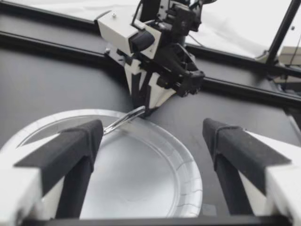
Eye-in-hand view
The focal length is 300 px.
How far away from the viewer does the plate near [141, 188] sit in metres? 0.360
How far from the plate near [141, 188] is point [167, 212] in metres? 0.043
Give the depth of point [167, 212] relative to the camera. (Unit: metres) 0.341
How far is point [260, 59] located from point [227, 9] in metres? 0.183
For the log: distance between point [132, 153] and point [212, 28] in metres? 0.603
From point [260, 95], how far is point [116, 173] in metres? 0.377
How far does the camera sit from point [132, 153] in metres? 0.406
